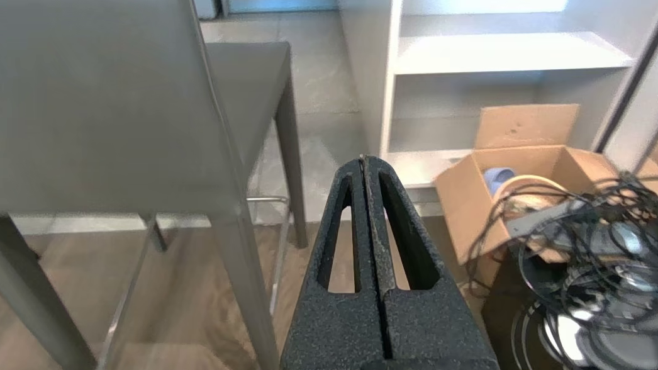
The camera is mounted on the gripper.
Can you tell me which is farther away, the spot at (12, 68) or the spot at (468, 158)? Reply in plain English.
Of the spot at (12, 68) and the spot at (468, 158), the one sitting further away is the spot at (468, 158).
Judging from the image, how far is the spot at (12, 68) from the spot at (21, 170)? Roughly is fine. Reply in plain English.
The 3D distance between the spot at (12, 68) and the spot at (21, 170) comes to 0.12 m.
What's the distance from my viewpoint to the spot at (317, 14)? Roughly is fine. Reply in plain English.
The spot at (317, 14) lies at roughly 2.45 m from the camera.
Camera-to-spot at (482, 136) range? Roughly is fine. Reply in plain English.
The camera is separated from the spot at (482, 136) by 1.02 m.
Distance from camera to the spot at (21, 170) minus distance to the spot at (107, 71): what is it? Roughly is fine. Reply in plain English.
The depth gap between the spot at (107, 71) and the farther spot at (21, 170) is 0.07 m.
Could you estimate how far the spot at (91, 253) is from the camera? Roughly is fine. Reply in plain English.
The spot at (91, 253) appears at a camera distance of 1.10 m.
